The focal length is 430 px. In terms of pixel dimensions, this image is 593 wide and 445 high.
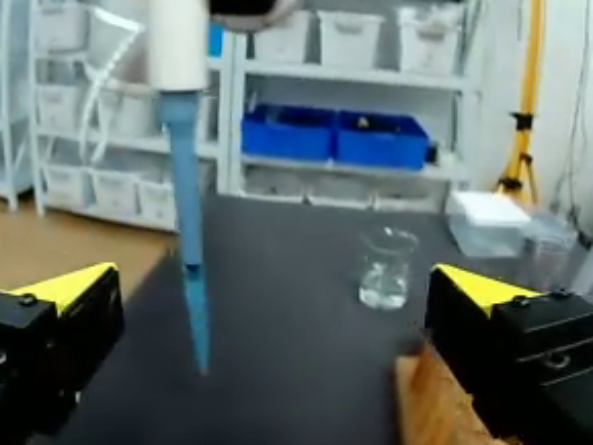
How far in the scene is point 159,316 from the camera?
461mm

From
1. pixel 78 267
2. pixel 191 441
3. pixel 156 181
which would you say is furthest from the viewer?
pixel 156 181

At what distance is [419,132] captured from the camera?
200.9 cm

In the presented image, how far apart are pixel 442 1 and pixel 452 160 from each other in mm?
818

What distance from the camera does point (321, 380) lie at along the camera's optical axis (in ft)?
1.31

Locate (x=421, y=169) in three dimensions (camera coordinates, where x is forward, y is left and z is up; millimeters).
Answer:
(1908, -569, 227)

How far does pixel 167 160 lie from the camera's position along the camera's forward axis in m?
2.33

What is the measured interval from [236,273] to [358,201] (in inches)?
66.10

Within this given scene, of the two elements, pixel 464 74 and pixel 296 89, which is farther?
pixel 296 89

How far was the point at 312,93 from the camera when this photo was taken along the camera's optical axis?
7.766 feet

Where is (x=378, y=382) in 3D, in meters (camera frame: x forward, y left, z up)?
(0.397, -0.079, -0.159)

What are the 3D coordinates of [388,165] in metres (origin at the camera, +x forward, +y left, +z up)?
(1.892, -0.412, 0.247)

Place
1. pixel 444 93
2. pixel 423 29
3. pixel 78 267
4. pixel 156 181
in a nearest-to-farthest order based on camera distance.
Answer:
pixel 423 29 < pixel 78 267 < pixel 156 181 < pixel 444 93

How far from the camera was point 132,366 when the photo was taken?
381 millimetres

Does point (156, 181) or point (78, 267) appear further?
point (156, 181)

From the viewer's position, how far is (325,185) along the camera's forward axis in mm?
2248

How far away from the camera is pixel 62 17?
5.735 feet

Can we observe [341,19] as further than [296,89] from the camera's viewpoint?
No

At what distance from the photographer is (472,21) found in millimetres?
1918

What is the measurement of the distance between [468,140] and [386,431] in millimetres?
2107

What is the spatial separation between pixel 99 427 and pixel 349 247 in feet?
1.50

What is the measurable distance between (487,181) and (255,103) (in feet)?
4.76

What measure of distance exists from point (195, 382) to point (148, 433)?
7.6cm
